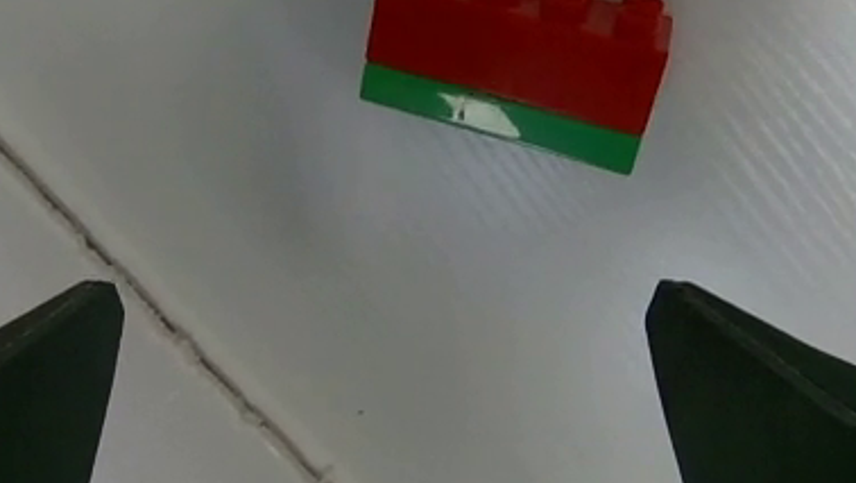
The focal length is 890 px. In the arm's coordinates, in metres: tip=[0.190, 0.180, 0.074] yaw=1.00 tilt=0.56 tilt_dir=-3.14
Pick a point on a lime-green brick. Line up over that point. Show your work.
Lime-green brick: pixel (481, 112)
Going straight down, the gripper lands at: (498, 122)
Error right in the image ≈ 0.003 m
Error up in the image ≈ 0.014 m
Image right, in the arm's axes = (cos(yaw), sin(yaw)) = (cos(1.00), sin(1.00)) = (0.540, 0.841)
Image up, in the arm's axes = (-sin(yaw), cos(yaw)) = (-0.841, 0.540)
Move = error right · image right + error up · image up = 0.003 · (0.540, 0.841) + 0.014 · (-0.841, 0.540) = (-0.010, 0.010) m
Target = tip + move = (0.190, 0.180) + (-0.010, 0.010) = (0.180, 0.190) m
Distance to move = √((-0.010)² + 0.010²) = 0.014 m
Already lined up (within 0.02 m)? 0.014 < 0.02, so yes
